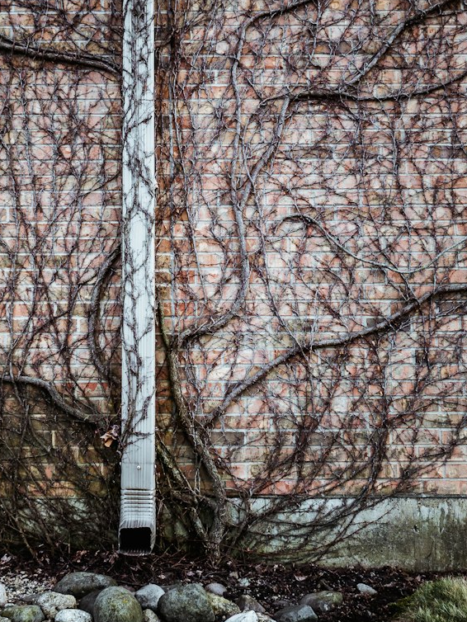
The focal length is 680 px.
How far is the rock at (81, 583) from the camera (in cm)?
289.6
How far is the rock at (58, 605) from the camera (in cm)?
275.6
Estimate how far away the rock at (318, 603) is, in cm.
286.9
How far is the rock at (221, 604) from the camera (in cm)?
275.6
